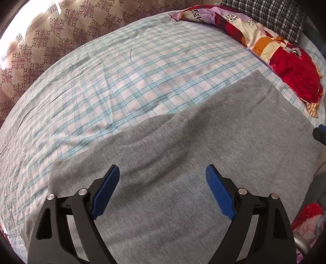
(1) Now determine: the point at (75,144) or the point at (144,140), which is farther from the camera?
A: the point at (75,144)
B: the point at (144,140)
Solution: A
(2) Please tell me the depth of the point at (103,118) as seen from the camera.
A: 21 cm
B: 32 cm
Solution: A
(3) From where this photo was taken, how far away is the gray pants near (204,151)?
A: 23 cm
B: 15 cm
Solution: B
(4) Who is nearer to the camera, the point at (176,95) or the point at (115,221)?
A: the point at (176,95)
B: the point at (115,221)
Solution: B
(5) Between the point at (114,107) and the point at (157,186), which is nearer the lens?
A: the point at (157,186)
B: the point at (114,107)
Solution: A
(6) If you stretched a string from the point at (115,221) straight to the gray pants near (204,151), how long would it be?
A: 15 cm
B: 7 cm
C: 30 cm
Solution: A
